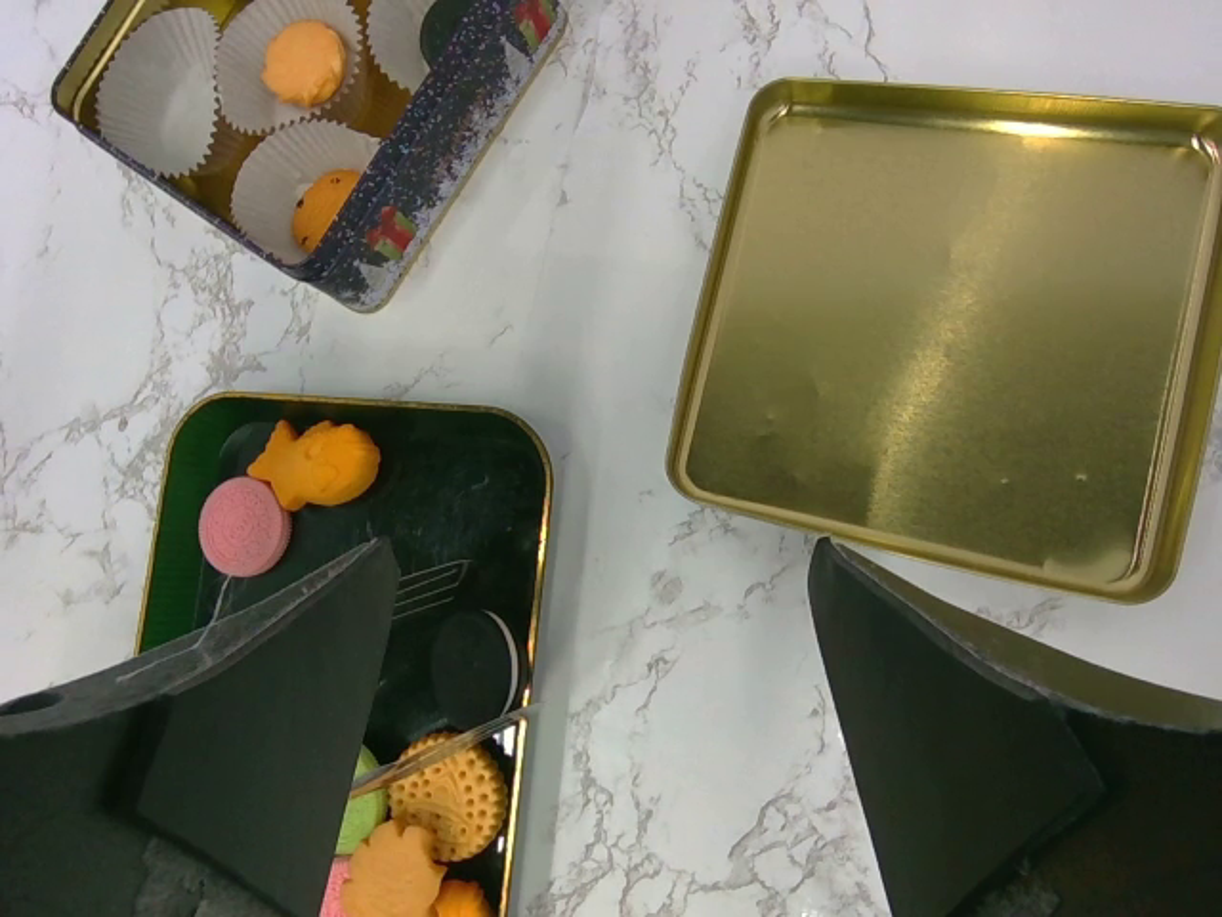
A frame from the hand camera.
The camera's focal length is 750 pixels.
> Edge to edge, how wide is the fish-shaped orange cookie at x=325, y=467?
0.034 meters.
> Find the real distance, not the image one, between the fish-shaped orange cookie at x=325, y=467 and the pink cookie at x=243, y=524.
0.055 meters.
